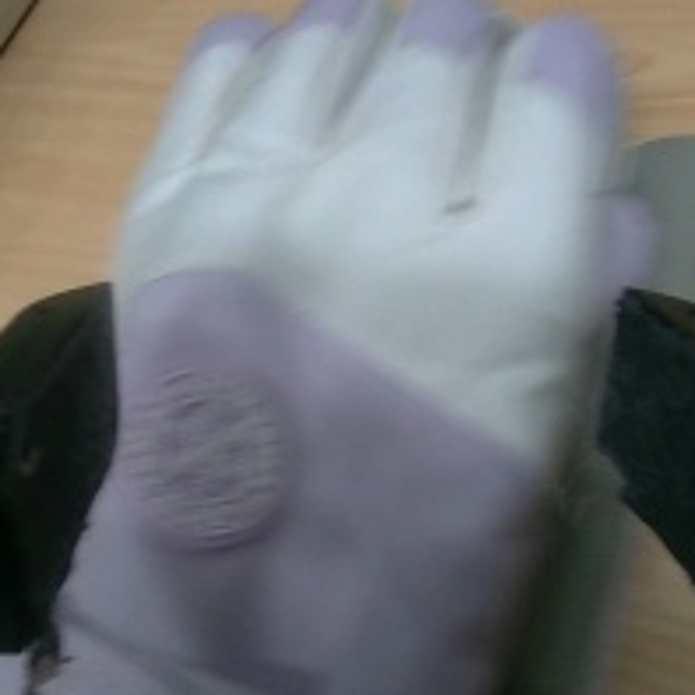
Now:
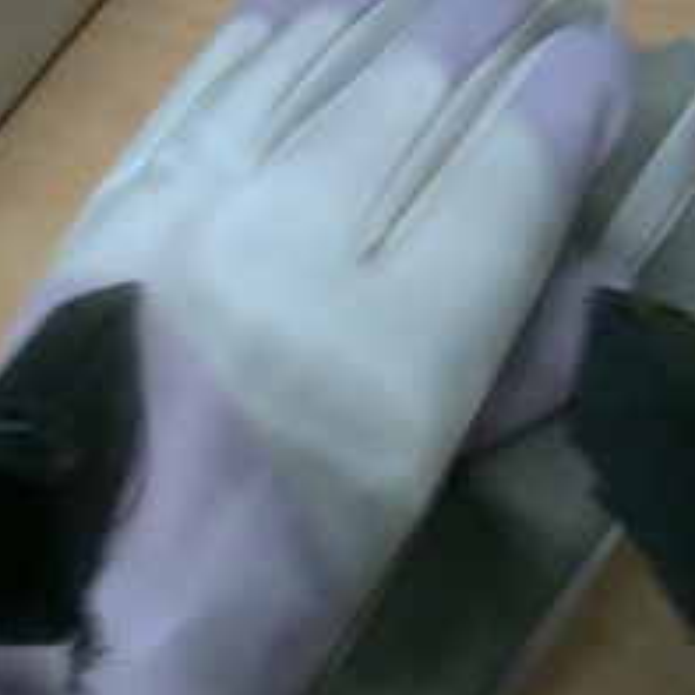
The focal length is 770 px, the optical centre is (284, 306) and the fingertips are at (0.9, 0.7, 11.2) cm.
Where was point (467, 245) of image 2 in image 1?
[541, 188]
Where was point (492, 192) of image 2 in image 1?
[548, 145]
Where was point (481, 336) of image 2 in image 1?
[574, 258]
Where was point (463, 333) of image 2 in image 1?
[560, 257]
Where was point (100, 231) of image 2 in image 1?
[175, 231]
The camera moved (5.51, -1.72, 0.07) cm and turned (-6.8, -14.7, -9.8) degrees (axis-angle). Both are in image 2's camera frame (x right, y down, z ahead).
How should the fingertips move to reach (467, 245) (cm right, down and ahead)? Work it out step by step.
Same point in image 1: (541, 188)
Lens distortion: small
Corrected for the turn = (541, 188) rotated by (6.8, 14.7, 9.8) degrees = (825, 141)
Parallax in x = 825 - 467 = 358 px
Pixels from centre = 825 - 284 = 541 px
Depth = (focal length · move right - pixels from centre · move ahead) / parallax = (770 · 5.51 - 541 · 0.07) / 358 = (4242.7 - 37.87) / 358 = 4204.83 / 358 = 11.7 cm
Right of the camera = (x - centre x) · depth / focal length = (467 - 284) · 11.7 / 770 = 2.8 cm
Down from the camera = (y - centre y) · depth / focal length = (245 - 306) · 11.7 / 770 = -0.9 cm
From the fingertips = (right, down, depth) - fingertips = (2.8, -0.9, 11.7) - (0.9, 0.7, 11.2) = (1.9, -1.6, 0.5) cm
Would the fingertips close on that exact spot? maybe
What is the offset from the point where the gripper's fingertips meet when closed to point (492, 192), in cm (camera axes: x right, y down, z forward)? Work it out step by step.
Same point in image 1: (548, 145)
Lens distortion: small
Corrected for the turn = (548, 145) rotated by (6.8, 14.7, 9.8) degrees = (847, 91)
Parallax in x = 847 - 492 = 355 px
Pixels from centre = 847 - 284 = 563 px
Depth = (focal length · move right - pixels from centre · move ahead) / parallax = (770 · 5.51 - 563 · 0.07) / 355 = (4242.7 - 39.41) / 355 = 4203.29 / 355 = 11.8 cm
Right of the camera = (x - centre x) · depth / focal length = (492 - 284) · 11.8 / 770 = 3.2 cm
Down from the camera = (y - centre y) · depth / focal length = (192 - 306) · 11.8 / 770 = -1.7 cm
From the fingertips = (right, down, depth) - fingertips = (3.2, -1.7, 11.8) - (0.9, 0.7, 11.2) = (2.3, -2.4, 0.6) cm
Would the fingertips close on that exact spot? no
